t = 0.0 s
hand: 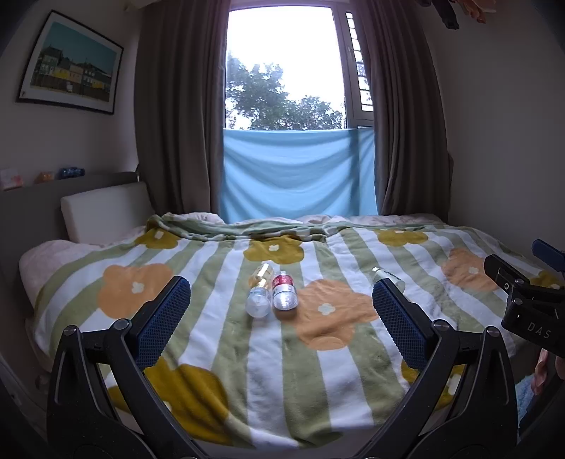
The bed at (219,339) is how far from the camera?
16.8 inches.
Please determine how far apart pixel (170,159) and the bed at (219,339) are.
42.3 inches.
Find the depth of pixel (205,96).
42.0 inches.
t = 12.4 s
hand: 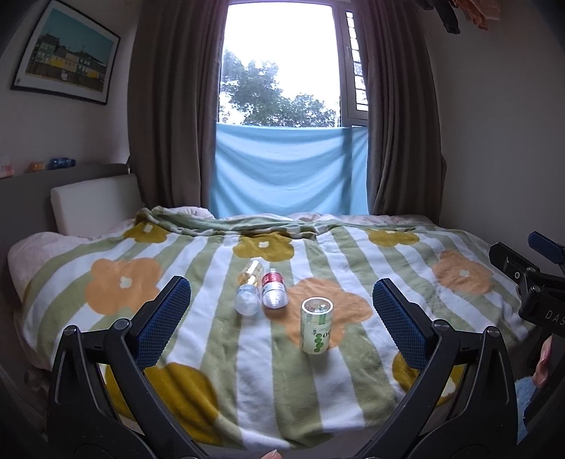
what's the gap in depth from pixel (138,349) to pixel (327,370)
10.9 inches.
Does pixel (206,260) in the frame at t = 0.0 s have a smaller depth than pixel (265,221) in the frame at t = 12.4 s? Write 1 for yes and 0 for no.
1
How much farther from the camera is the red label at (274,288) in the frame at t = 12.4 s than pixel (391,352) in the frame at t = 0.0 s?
7.9 inches.
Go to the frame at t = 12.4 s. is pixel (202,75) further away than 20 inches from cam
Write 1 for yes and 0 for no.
1
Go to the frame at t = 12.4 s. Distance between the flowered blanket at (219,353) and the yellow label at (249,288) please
7.9 inches.
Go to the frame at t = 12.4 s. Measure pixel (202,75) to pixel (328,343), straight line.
53.3 inches.
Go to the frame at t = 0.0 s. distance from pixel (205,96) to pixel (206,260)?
36.6 inches.
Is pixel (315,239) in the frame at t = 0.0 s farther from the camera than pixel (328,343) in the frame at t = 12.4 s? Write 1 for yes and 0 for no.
1
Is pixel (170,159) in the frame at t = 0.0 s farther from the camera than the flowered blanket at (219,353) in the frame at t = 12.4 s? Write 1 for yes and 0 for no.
1
